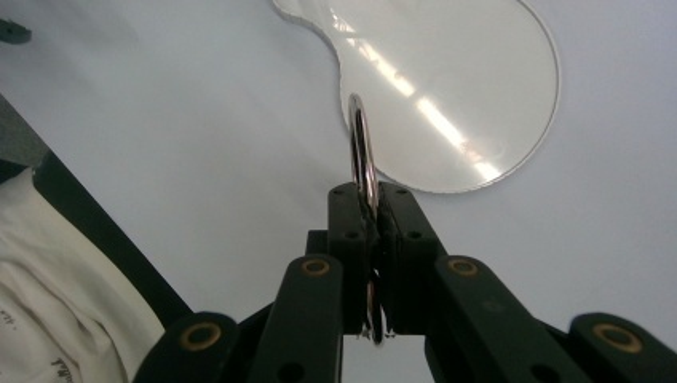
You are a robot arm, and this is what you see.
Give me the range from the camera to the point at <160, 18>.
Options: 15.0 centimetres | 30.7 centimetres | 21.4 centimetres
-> 30.7 centimetres
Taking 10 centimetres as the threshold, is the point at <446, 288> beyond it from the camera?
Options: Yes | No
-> No
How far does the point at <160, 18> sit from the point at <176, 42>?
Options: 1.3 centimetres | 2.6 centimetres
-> 2.6 centimetres
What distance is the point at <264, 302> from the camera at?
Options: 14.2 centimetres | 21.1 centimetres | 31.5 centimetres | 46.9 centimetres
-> 31.5 centimetres
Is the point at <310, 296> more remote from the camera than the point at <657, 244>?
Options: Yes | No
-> No
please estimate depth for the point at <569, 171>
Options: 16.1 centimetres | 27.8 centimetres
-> 27.8 centimetres
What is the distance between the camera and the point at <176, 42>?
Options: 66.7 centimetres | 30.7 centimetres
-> 30.7 centimetres
